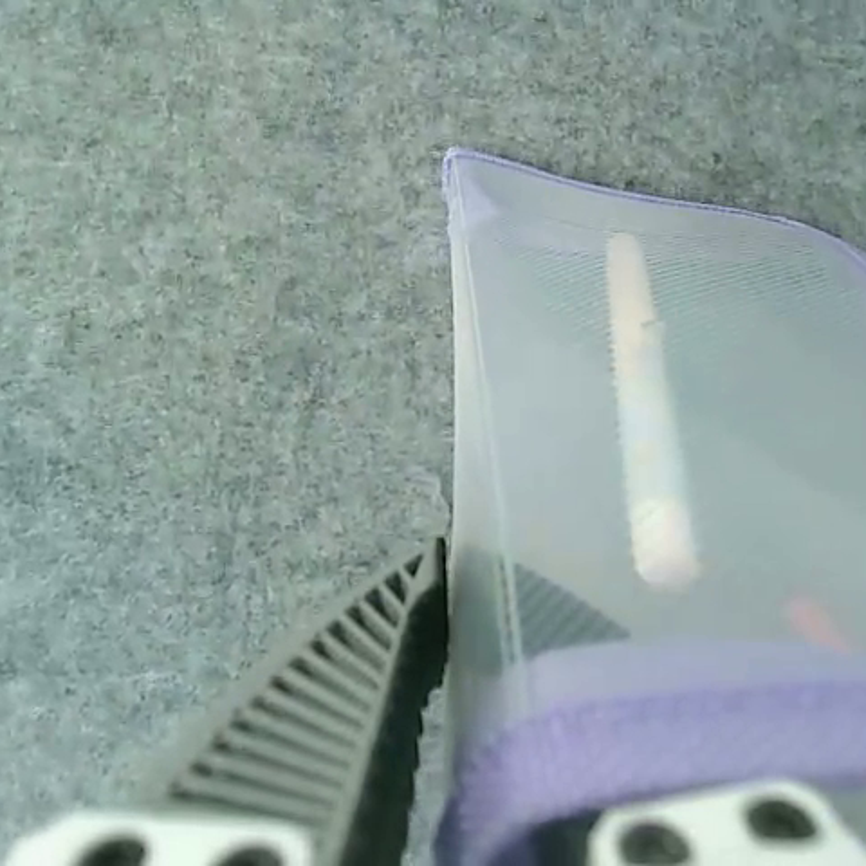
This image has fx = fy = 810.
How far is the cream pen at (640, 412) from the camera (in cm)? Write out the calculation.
Physical size ≈ 1.7 cm
Opposite edges: (618, 416), (673, 407)
Size in the image = √((673 − 618)² + (416 − 407)²) = 56 px
Depth = focal length × physical size ÷ size in the image = 810 × 1.7 ÷ 56 = 24.6 cm
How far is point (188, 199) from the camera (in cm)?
26.1
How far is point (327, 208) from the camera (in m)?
0.262
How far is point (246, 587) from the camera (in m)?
0.252
